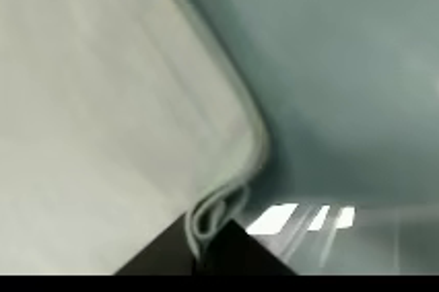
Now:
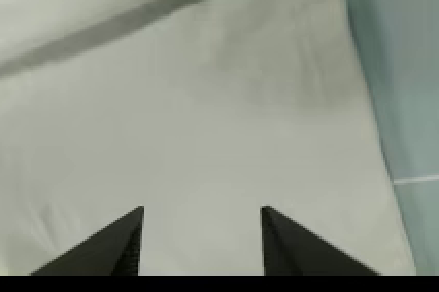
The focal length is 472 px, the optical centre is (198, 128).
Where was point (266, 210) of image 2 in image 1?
on the gripper
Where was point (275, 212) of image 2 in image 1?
on the gripper
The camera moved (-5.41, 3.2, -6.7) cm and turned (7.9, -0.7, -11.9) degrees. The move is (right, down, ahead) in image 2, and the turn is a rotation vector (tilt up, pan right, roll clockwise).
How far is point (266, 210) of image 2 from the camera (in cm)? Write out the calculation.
In image 1: it moves with the camera, so can't triangulate
Depth by eye ≈ 18.8 cm
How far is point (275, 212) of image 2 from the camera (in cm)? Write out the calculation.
In image 1: it moves with the camera, so can't triangulate
Depth by eye ≈ 18.5 cm
